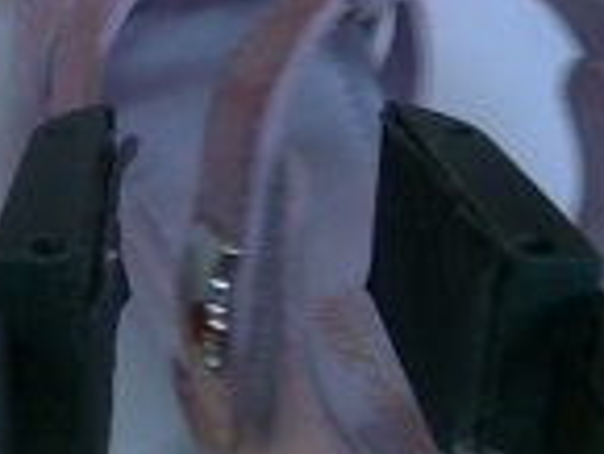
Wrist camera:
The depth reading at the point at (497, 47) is 20.3 cm.
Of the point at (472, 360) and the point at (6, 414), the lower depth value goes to the point at (6, 414).
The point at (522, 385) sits 8.1 cm from the camera.
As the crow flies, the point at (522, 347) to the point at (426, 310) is 1.4 cm.
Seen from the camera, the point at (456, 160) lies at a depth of 9.2 cm.
